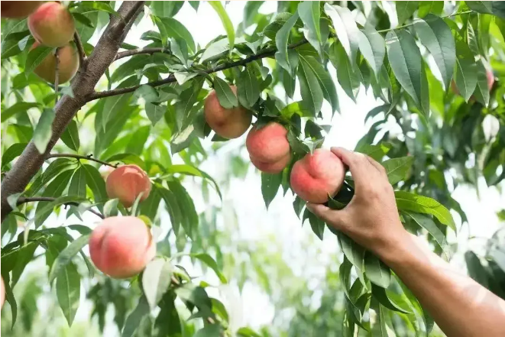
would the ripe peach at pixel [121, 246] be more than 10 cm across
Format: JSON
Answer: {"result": false}
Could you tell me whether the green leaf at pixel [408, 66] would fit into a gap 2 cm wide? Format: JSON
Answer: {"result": false}
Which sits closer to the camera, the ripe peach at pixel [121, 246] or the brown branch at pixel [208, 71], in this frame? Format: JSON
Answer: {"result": "ripe peach"}
